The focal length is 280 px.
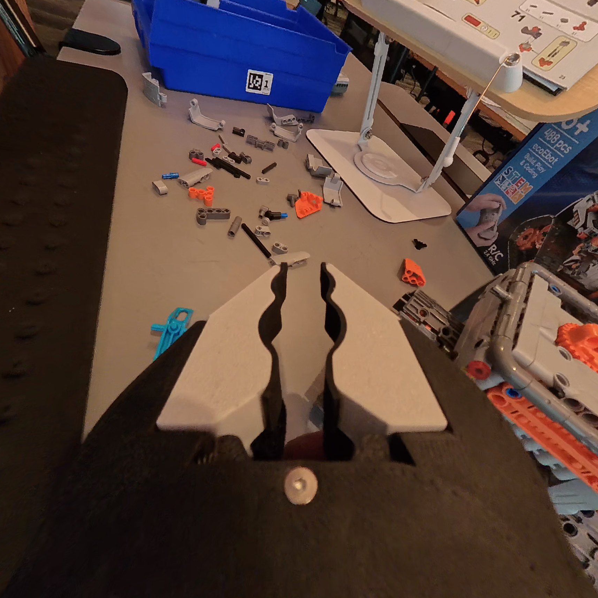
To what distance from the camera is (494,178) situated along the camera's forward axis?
14.11 inches

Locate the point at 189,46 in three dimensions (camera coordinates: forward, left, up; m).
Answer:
(0.360, 0.143, 0.329)

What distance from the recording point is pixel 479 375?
117 mm

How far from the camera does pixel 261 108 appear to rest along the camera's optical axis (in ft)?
1.475

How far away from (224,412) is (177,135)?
0.376 m

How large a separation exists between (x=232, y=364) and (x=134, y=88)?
46.8 cm

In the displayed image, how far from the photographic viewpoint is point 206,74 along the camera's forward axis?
0.395m

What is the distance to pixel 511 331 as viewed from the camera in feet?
0.388

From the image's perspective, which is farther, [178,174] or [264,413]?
[178,174]

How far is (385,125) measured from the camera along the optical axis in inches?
22.52

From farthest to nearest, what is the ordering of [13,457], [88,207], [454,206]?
[454,206] → [88,207] → [13,457]

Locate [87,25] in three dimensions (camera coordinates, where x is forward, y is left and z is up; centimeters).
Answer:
(44.4, 33.8, 43.8)

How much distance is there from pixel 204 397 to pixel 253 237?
0.712 feet

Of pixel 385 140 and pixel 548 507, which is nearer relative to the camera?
pixel 548 507

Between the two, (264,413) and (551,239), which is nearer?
(264,413)

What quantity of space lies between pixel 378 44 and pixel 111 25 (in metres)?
0.457

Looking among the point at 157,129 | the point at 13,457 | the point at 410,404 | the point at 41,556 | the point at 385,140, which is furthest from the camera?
the point at 385,140

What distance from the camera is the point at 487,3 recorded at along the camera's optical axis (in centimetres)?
25.8

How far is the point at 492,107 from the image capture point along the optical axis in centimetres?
168.1

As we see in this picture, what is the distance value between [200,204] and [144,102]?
0.674 feet

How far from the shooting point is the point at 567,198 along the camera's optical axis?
285mm

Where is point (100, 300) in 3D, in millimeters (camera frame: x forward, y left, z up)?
(196, 136, -1)

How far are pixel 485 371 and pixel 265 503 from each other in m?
0.107
